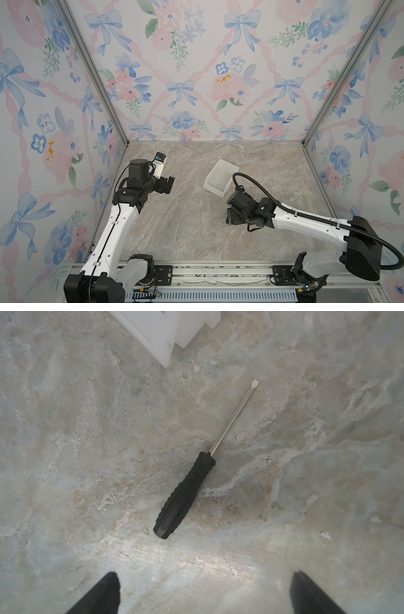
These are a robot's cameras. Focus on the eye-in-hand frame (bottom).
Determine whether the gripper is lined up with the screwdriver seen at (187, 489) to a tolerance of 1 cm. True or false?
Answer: false
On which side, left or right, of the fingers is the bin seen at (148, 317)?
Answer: left
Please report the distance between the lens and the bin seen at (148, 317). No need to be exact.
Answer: about 14 cm
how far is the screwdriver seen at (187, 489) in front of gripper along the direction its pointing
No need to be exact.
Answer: about 8 cm
